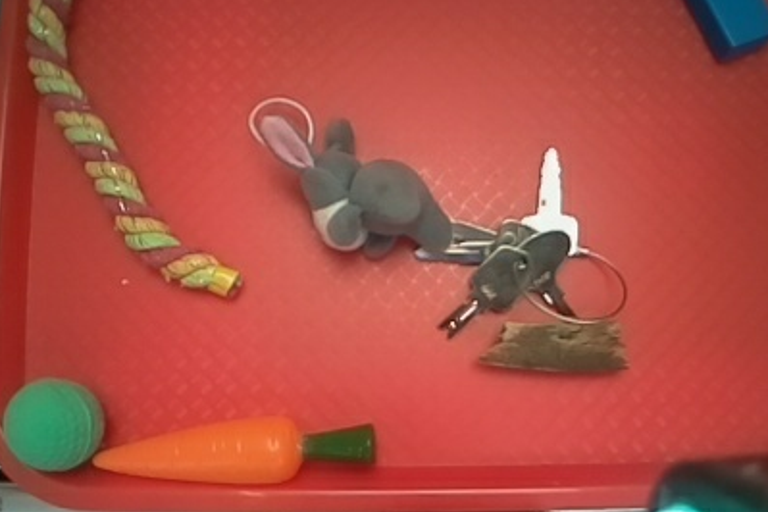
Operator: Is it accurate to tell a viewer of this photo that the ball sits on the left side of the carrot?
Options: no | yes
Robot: yes
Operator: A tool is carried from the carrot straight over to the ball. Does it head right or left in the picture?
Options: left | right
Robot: left
